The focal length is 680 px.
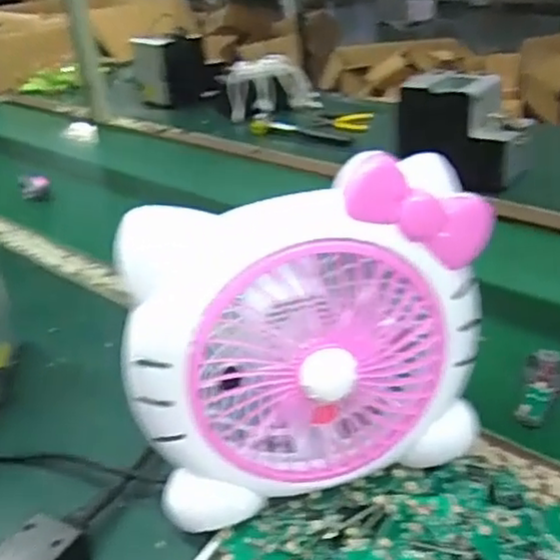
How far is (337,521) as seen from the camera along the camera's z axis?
50.9 centimetres

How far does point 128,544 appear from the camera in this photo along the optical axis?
0.533 m

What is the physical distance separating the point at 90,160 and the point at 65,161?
67mm

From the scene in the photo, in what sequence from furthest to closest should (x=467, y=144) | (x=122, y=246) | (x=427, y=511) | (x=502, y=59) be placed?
(x=502, y=59) > (x=467, y=144) > (x=427, y=511) > (x=122, y=246)

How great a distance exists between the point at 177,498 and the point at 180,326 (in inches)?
6.04

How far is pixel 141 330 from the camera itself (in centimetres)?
45.4

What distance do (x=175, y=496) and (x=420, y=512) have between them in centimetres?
18.4

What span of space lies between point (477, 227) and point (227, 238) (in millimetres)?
181

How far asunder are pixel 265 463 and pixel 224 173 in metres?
0.827

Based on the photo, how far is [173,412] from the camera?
0.466 metres

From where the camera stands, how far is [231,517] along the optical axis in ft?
1.701

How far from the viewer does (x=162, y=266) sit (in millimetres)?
439

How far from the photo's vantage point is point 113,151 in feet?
4.721

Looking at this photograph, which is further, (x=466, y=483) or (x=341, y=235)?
(x=466, y=483)

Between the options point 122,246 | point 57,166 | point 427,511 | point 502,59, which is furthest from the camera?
point 502,59

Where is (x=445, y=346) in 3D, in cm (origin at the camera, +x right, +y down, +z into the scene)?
(12.3, 4.9, 49.8)

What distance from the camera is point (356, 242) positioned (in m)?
0.444

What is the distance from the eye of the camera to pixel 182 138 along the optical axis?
1344 mm

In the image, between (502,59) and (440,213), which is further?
(502,59)

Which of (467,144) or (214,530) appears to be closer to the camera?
(214,530)

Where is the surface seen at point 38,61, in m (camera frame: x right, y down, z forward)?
(-0.641, -0.581, 1.813)

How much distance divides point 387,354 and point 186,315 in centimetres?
14.8

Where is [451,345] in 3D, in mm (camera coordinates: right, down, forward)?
(130, 49, 508)
